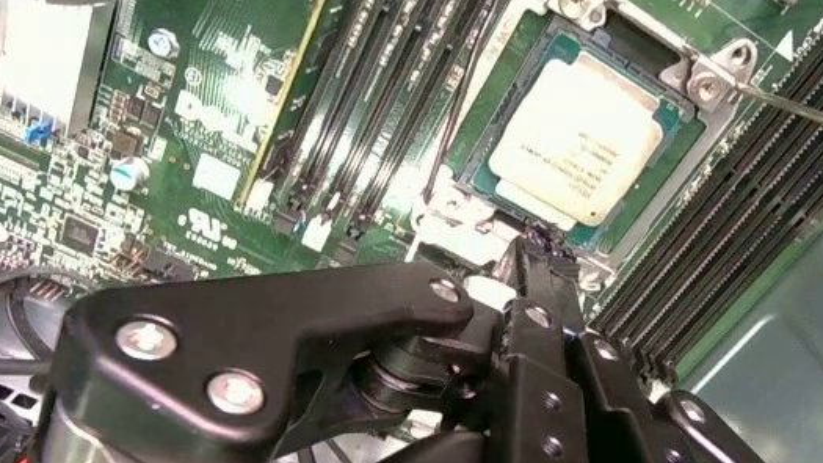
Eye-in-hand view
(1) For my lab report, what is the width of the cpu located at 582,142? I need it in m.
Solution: I'd put it at 0.043 m.
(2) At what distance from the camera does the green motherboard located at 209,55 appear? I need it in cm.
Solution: Maybe 18.4 cm.
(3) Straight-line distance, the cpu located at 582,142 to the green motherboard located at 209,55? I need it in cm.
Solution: 11.5 cm
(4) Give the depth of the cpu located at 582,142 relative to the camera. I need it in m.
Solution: Around 0.187 m.
